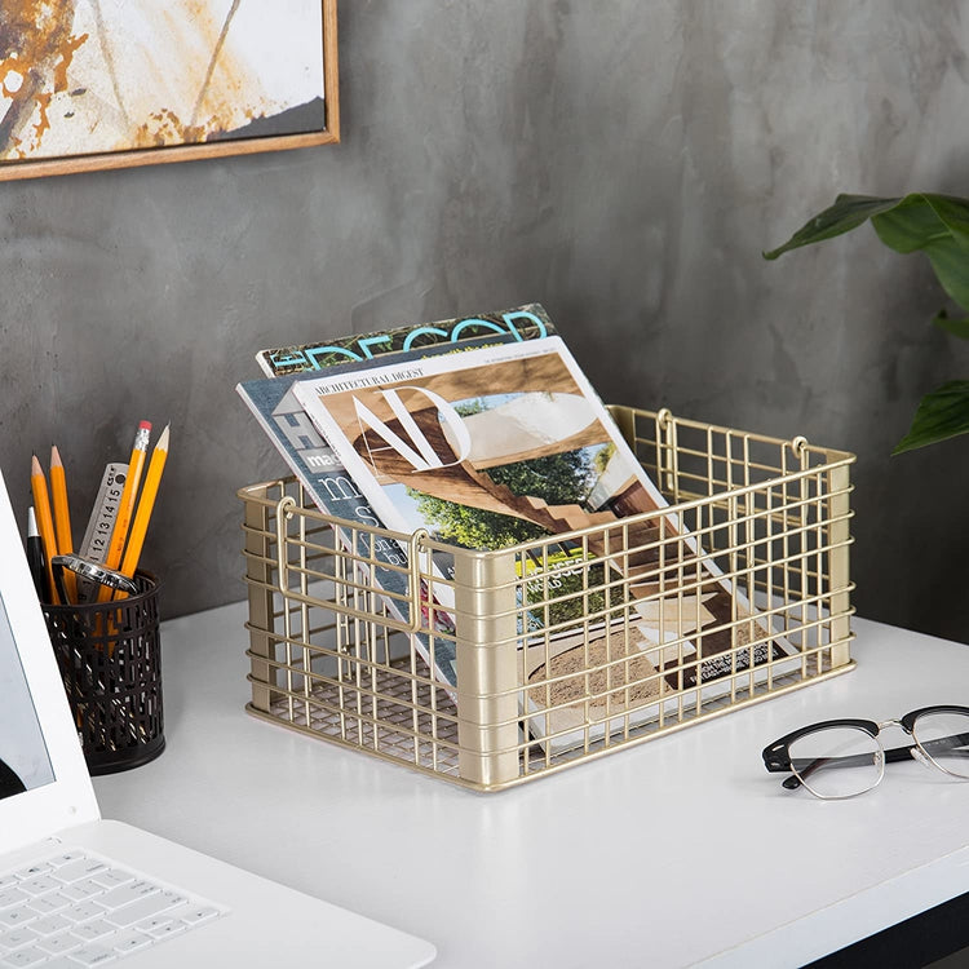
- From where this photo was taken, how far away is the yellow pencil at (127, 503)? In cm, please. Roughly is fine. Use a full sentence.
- The yellow pencil at (127, 503) has a depth from the camera of 146 centimeters.
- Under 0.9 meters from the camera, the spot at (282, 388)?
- no
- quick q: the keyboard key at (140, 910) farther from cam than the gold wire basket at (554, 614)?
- no
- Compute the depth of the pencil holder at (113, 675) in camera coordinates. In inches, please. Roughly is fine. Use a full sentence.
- Measured from the camera, the pencil holder at (113, 675) is 55 inches away.
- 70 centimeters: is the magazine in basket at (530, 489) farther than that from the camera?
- yes
